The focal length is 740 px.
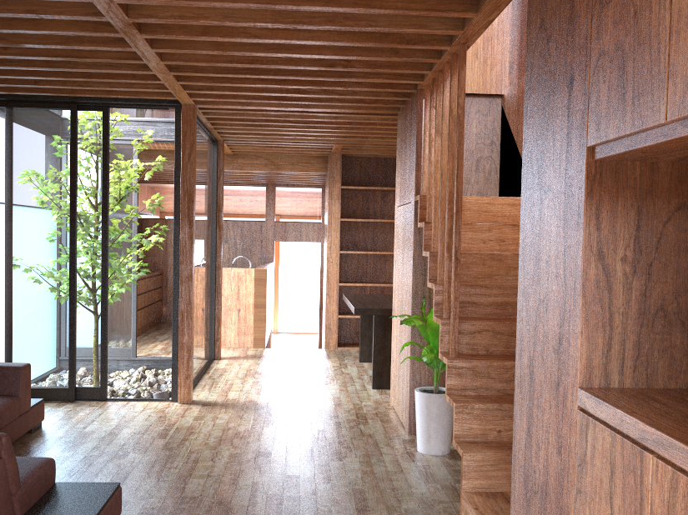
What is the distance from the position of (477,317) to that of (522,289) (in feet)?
5.17

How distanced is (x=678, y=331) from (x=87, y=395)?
4.79 metres

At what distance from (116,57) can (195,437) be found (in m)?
2.38

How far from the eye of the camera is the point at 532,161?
7.93ft

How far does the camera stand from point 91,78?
4.79 m

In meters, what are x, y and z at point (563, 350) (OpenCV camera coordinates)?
(0.62, 0.26, 2.09)

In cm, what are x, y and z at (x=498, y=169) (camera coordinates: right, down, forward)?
(123, -70, 591)

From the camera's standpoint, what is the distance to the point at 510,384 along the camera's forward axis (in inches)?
146

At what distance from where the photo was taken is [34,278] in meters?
5.63

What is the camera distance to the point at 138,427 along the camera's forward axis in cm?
494

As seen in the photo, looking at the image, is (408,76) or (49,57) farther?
(408,76)

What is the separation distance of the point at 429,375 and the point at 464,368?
1.25 meters

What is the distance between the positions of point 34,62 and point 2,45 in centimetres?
52

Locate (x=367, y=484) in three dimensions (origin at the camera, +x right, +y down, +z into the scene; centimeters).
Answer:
(12, 121, 390)

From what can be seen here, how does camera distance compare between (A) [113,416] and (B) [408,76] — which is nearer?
(B) [408,76]

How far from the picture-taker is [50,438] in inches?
182

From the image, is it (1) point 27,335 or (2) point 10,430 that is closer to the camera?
(2) point 10,430

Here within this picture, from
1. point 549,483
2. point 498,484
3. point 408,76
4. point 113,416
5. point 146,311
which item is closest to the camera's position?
point 549,483

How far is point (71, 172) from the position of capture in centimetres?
561

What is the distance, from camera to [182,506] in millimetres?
3520

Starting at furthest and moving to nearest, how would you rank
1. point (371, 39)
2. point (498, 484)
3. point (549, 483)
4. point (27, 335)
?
1. point (27, 335)
2. point (371, 39)
3. point (498, 484)
4. point (549, 483)

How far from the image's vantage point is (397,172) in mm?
5784

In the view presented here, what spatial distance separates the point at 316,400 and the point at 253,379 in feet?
3.32
